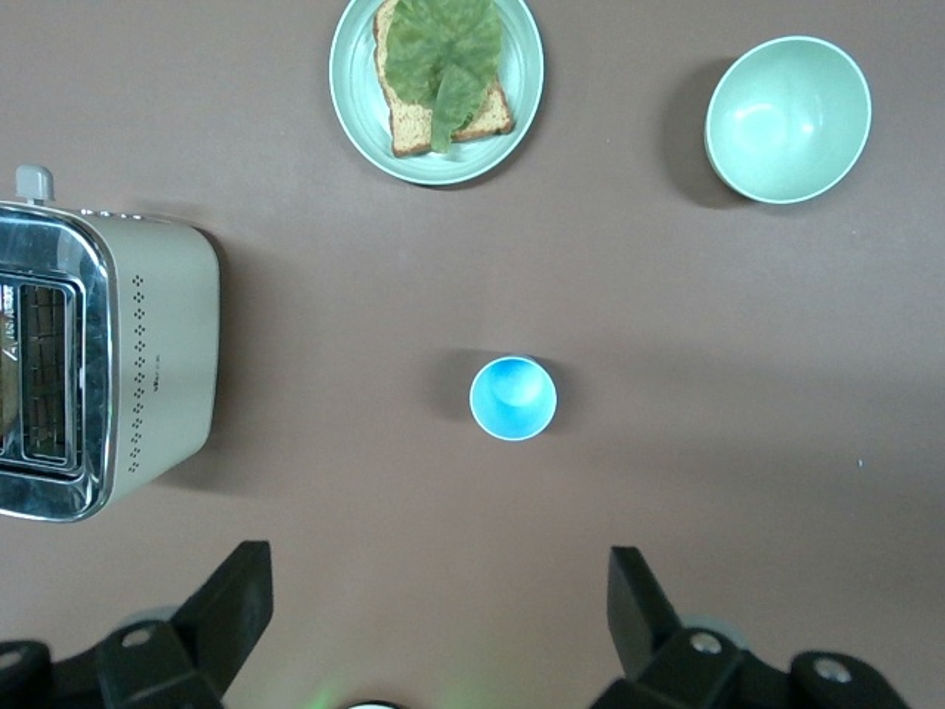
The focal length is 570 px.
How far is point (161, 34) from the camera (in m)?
0.56
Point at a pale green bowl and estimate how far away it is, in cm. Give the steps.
Position in the image: (789, 117)
Edge pixels: (788, 37), (788, 203)
Apparent size = 203 - 37 = 166 px
Actual size ≈ 13.7 cm
Distance from the camera = focal length × actual size / apparent size = 570 × 13.7 / 166 = 47.0 cm
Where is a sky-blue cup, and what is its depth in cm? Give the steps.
Position in the image: (513, 398)
Edge pixels: (470, 398), (555, 398)
Apparent size = 555 - 470 = 85 px
Actual size ≈ 8.2 cm
Distance from the camera = focal length × actual size / apparent size = 570 × 8.2 / 85 = 55.0 cm
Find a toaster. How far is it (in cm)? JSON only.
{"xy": [110, 296], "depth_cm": 43.0}
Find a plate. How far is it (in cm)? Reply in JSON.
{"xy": [359, 102], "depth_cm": 54.7}
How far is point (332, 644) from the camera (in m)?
0.67
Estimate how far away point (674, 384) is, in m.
0.59
